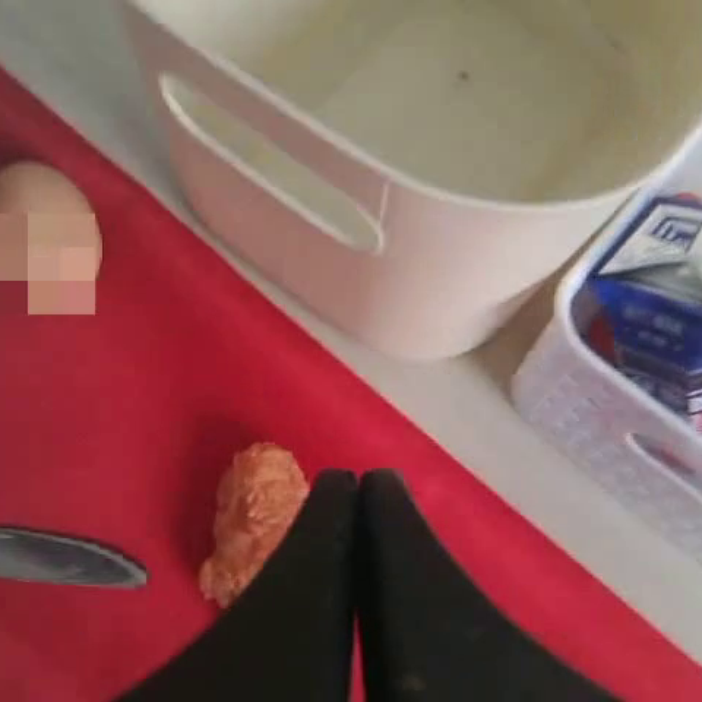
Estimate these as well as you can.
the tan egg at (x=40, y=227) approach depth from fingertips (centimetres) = 16.0
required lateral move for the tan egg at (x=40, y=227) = left
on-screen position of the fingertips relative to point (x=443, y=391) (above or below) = below
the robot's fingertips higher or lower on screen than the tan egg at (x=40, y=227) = lower
